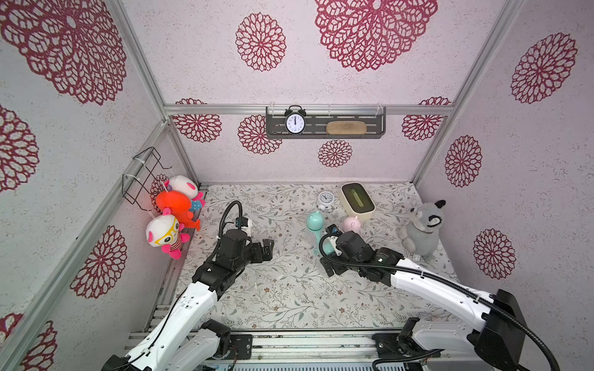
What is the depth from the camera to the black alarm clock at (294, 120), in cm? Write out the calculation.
Opposite edges: (294, 105), (294, 134)
Real size: about 11.8 cm
Size in pixels = 134 - 105 = 29 px
Focal length: about 230 px
Distance from the camera = focal length * real size / size in pixels = 230 * 11.8 / 29 = 93.6 cm
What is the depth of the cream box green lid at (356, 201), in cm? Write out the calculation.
Opposite edges: (340, 201), (373, 201)
Real size: about 15.4 cm
Size in pixels = 373 - 340 = 33 px
Distance from the camera = focal length * real size / size in pixels = 230 * 15.4 / 33 = 107.3 cm
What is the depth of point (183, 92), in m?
0.91
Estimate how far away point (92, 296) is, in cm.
64.1
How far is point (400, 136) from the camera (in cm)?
107.1
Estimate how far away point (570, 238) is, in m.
0.57
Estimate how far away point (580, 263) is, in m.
0.55
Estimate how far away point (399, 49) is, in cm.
79.7
